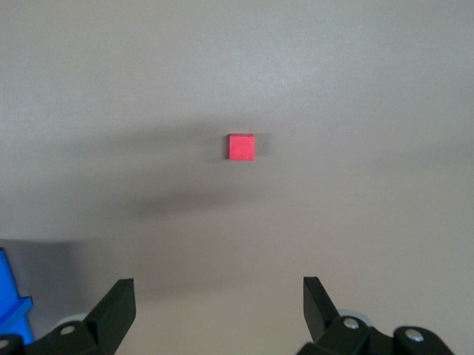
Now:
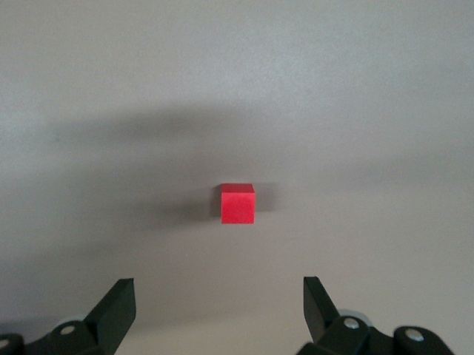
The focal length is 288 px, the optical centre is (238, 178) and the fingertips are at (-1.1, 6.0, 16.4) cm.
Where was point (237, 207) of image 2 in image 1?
[241, 148]
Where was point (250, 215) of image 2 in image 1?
[251, 154]
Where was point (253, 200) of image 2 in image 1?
[253, 143]
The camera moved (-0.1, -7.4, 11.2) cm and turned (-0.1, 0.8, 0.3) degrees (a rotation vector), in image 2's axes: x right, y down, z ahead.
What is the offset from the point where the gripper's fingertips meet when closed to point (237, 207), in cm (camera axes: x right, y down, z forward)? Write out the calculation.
Match in image 1: (241, 148)
Lens distortion: small
Without the rotation = (241, 148) rotated by (0.1, -0.8, -0.3) degrees = (237, 147)
Parallax in y = 147 − 207 = -60 px
Pixels from centre = 147 − 178 = -31 px
Depth = (focal length × move down − pixels from centre × move ahead) / parallax = (288 × (-7.4) − (-31) × 11.2) / (-60) = (-2131.2 − (-347.2)) / (-60) = -1784 / (-60) = 29.7 cm
Right of the camera = (x − centre x) × depth / focal length = (237 − 238) × 29.7 / 288 = -0.1 cm
Down from the camera = (y − centre y) × depth / focal length = (207 − 178) × 29.7 / 288 = 3.0 cm
From the fingertips = (right, down, depth) − fingertips = (-0.1, 3.0, 29.7) − (-1.1, 6.0, 16.4) = (1.0, -3.0, 13.3) cm
If I closed now, would that point be between the fingertips? no
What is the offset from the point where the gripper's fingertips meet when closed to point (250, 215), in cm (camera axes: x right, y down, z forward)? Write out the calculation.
Match in image 1: (251, 154)
Lens distortion: small
Without the rotation = (251, 154) rotated by (0.1, -0.8, -0.3) degrees = (247, 153)
Parallax in y = 153 − 215 = -62 px
Pixels from centre = 153 − 178 = -25 px
Depth = (focal length × move down − pixels from centre × move ahead) / parallax = (288 × (-7.4) − (-25) × 11.2) / (-62) = (-2131.2 − (-280)) / (-62) = -1851.2 / (-62) = 29.9 cm
Right of the camera = (x − centre x) × depth / focal length = (250 − 238) × 29.9 / 288 = 1.2 cm
Down from the camera = (y − centre y) × depth / focal length = (215 − 178) × 29.9 / 288 = 3.8 cm
From the fingertips = (right, down, depth) − fingertips = (1.2, 3.8, 29.9) − (-1.1, 6.0, 16.4) = (2.3, -2.2, 13.5) cm
If I closed now, would that point be between the fingertips? no
